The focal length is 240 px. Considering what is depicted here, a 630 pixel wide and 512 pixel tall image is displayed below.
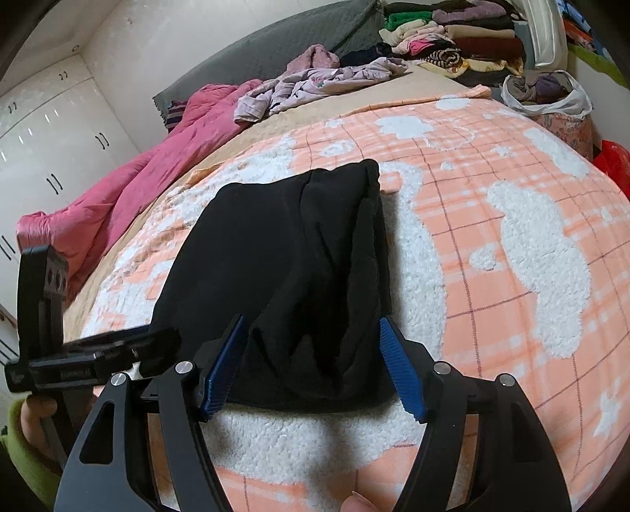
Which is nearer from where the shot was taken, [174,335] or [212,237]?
[174,335]

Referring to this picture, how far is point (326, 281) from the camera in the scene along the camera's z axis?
0.14 metres

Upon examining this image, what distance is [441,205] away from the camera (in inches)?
7.96

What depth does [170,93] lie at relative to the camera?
1.54 metres

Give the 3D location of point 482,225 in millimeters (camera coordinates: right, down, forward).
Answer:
(144, -28, 168)

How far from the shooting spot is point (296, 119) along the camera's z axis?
2.072 ft

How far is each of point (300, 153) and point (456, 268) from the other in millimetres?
347

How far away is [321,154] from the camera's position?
374 mm

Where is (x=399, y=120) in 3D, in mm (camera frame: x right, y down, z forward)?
(160, -259, 379)

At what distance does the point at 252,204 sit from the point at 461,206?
8.13 inches

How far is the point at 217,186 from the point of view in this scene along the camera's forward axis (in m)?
0.47

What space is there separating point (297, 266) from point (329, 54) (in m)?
1.75

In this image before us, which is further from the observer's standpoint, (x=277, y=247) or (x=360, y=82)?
(x=360, y=82)

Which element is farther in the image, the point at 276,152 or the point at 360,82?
the point at 360,82

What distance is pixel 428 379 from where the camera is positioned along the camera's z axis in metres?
0.07

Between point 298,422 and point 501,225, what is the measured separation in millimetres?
219

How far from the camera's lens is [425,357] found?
0.260 ft

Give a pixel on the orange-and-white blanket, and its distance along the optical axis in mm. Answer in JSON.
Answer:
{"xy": [511, 244], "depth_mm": 145}

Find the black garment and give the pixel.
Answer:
[291, 272]
